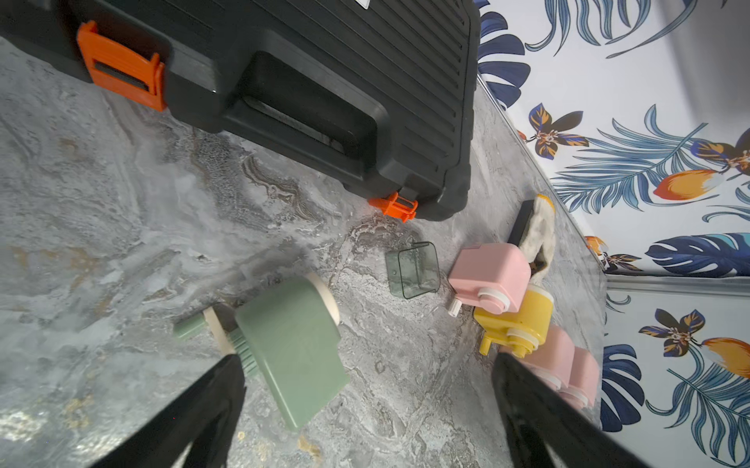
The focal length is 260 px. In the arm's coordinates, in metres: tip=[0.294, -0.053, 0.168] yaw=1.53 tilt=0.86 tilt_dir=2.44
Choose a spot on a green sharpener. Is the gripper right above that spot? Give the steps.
Green sharpener: pixel (292, 348)
Going straight down, the gripper lands at: (280, 322)
Error right in the picture: about 0.009 m
Error up in the picture: about -0.017 m
Picture right, in the arm's axes = (cos(yaw), sin(yaw)) = (cos(1.53), sin(1.53)) = (0.041, 0.999)
Picture up, in the arm's axes = (-sin(yaw), cos(yaw)) = (-0.999, 0.041)
Move = error right * picture right + error up * picture up = 0.009 * (0.041, 0.999) + (-0.017) * (-0.999, 0.041) = (0.017, 0.008) m
Target = tip + move = (0.294, -0.053) + (0.017, 0.008) = (0.311, -0.045) m
Distance to move = sqrt(0.017^2 + 0.008^2) = 0.019 m
Lined up (within 0.02 m)? 0.019 < 0.02, so yes
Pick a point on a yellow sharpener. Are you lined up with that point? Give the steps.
Yellow sharpener: pixel (527, 320)
Going straight down, the gripper lands at: (280, 322)
Error right in the picture: about 0.294 m
Error up in the picture: about -0.025 m
Picture right, in the arm's axes = (cos(yaw), sin(yaw)) = (cos(1.53), sin(1.53)) = (0.041, 0.999)
Picture up, in the arm's axes = (-sin(yaw), cos(yaw)) = (-0.999, 0.041)
Move = error right * picture right + error up * picture up = 0.294 * (0.041, 0.999) + (-0.025) * (-0.999, 0.041) = (0.037, 0.293) m
Target = tip + move = (0.294, -0.053) + (0.037, 0.293) = (0.331, 0.240) m
Distance to move = sqrt(0.037^2 + 0.293^2) = 0.295 m
Lined up (within 0.02 m)? 0.295 >= 0.02, so no
